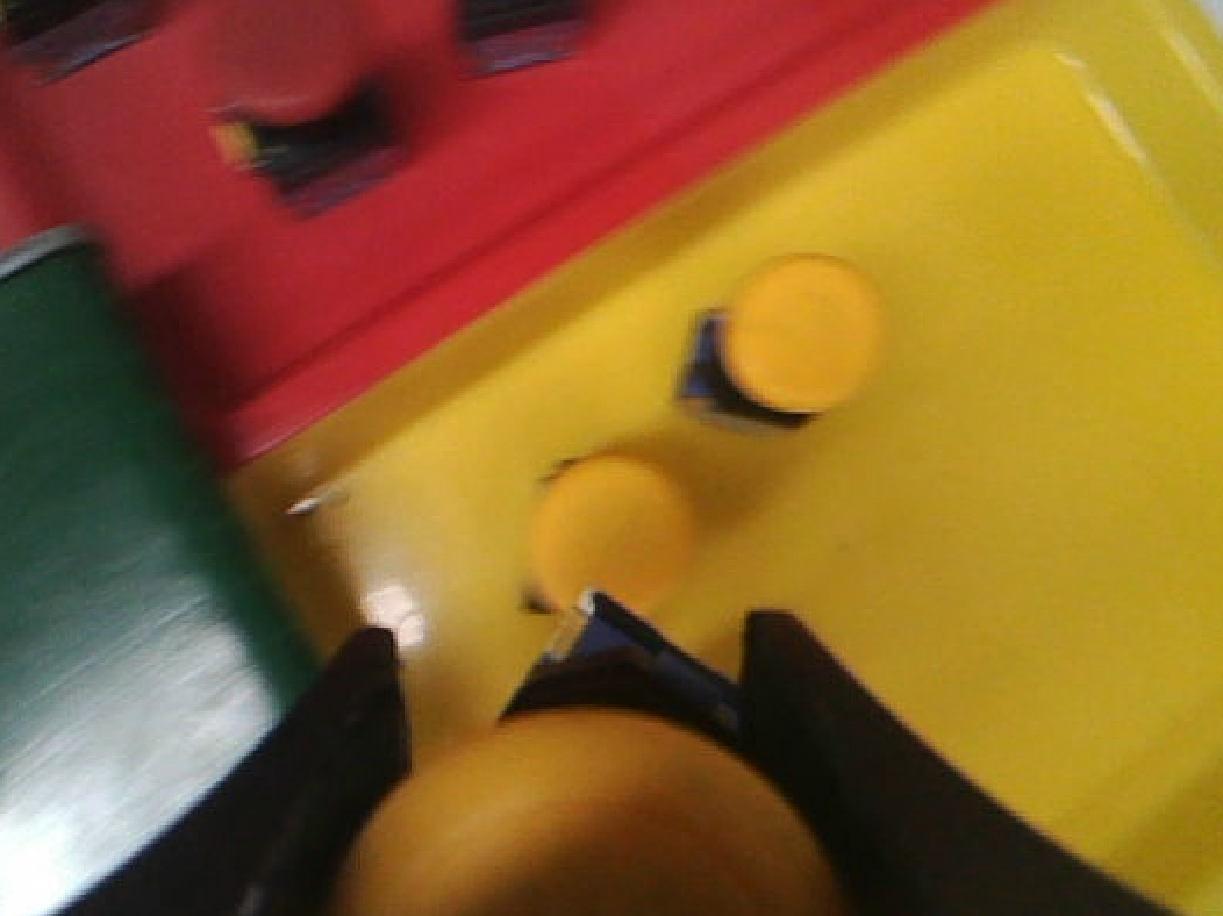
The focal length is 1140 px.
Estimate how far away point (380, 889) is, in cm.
8.1
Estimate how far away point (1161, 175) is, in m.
0.356
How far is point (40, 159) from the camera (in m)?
0.320
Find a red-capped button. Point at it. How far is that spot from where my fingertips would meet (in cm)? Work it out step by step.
Where the fingertips would meet: at (584, 708), depth ≈ 11.7 cm
Red-capped button: at (287, 26), depth ≈ 26.9 cm
Forward = object depth - fingertip depth = 26.9 - 11.7 = 15.2 cm
Right of the fingertips ≈ -6.9 cm
Down from the fingertips ≈ -11.9 cm
Straight-line distance = √(forward² + right² + down²) = √(15.2² + (-6.9)² + (-11.9)²) = 20.5 cm
